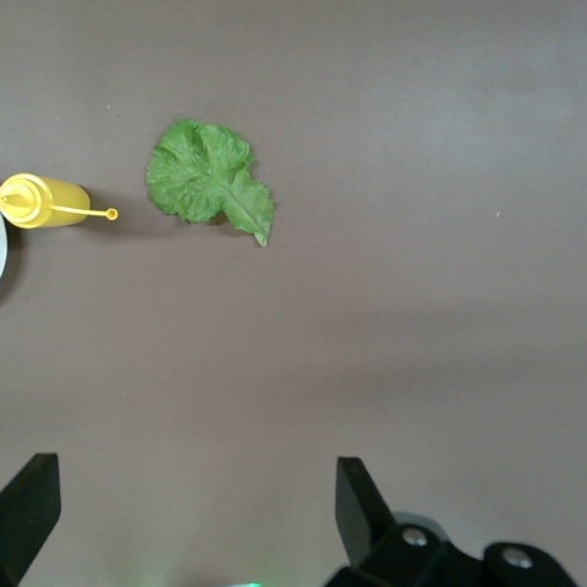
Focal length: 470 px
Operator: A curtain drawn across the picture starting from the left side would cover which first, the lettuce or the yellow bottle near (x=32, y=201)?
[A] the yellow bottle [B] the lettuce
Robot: [A]
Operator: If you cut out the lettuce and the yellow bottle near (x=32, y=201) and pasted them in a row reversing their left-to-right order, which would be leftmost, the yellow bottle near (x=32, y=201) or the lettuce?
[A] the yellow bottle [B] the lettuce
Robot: [B]
